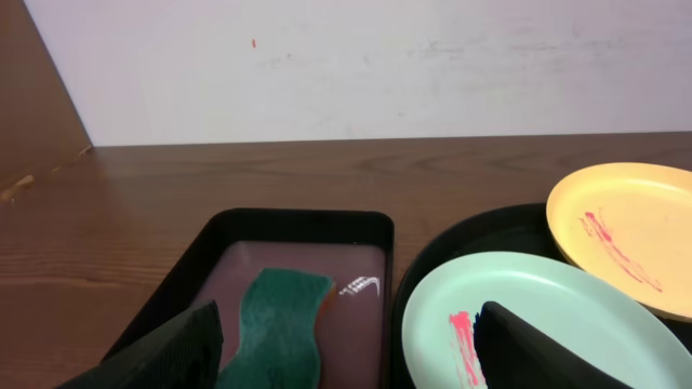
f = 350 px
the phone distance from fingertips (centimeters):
no phone in this image
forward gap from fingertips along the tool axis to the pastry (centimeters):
no pastry in this image
